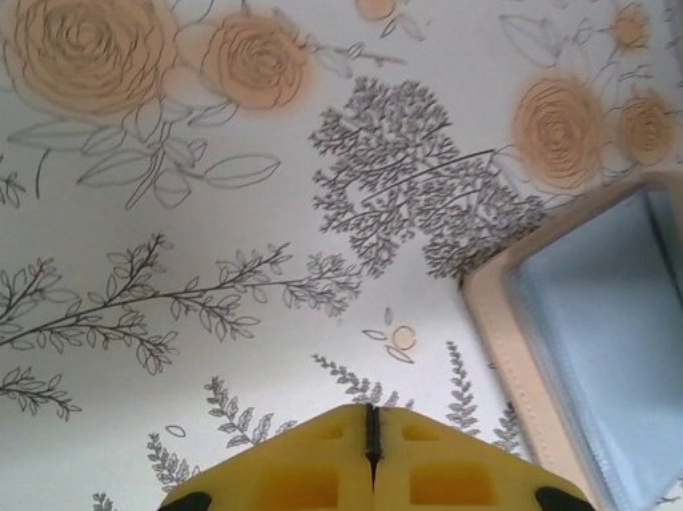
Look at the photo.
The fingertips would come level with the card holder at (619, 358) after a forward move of 7 cm.
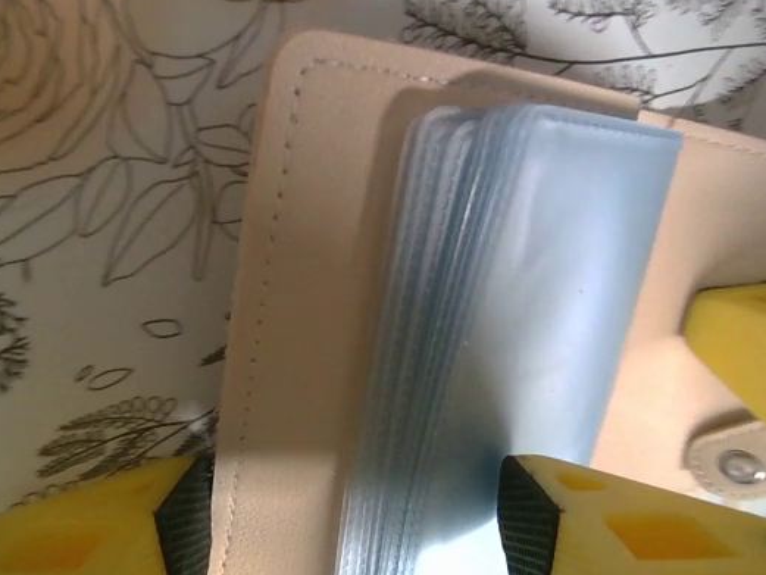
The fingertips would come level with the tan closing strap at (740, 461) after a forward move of 5 cm.
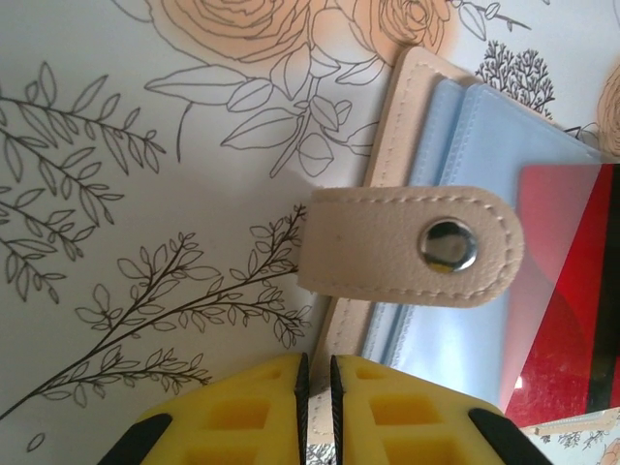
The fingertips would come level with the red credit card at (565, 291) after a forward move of 3 cm.
